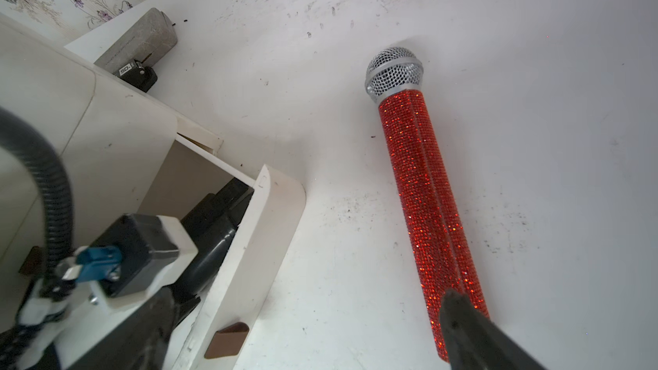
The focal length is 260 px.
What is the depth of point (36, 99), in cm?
16.6
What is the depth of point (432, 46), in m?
0.268
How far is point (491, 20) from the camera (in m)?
0.253
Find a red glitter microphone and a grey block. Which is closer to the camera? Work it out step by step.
Red glitter microphone: pixel (445, 265), depth ≈ 18.4 cm
Grey block: pixel (147, 41), depth ≈ 40.7 cm
Compare the depths: 18.4 < 40.7
Closer: red glitter microphone
